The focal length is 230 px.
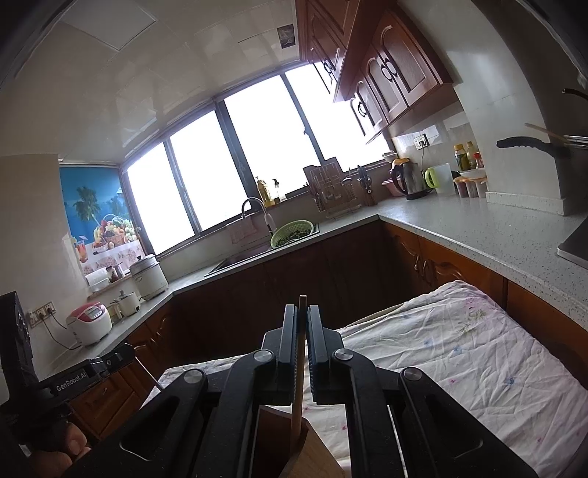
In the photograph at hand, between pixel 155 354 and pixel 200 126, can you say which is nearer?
pixel 155 354

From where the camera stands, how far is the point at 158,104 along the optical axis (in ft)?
4.446

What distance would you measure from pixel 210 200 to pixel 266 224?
0.742 metres

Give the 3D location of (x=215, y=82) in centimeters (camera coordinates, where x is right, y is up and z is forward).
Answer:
(-72.8, 149.7, 147.4)

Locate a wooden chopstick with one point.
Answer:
(299, 367)

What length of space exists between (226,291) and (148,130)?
184.7 centimetres

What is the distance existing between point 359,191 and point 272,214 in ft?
2.239

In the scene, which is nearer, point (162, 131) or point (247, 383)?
point (247, 383)

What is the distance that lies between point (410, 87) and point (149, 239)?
8.578 ft

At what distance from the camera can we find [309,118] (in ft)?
5.813

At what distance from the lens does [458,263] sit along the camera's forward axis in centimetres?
50.5

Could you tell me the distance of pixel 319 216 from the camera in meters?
1.709

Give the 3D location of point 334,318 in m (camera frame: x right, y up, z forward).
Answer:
(0.221, -0.409, 1.362)

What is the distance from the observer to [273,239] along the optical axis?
5.091ft

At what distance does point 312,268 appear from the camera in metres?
1.283

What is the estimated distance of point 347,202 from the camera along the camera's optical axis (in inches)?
61.01

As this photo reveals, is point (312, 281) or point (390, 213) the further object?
point (312, 281)

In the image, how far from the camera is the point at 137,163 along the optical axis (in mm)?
1912
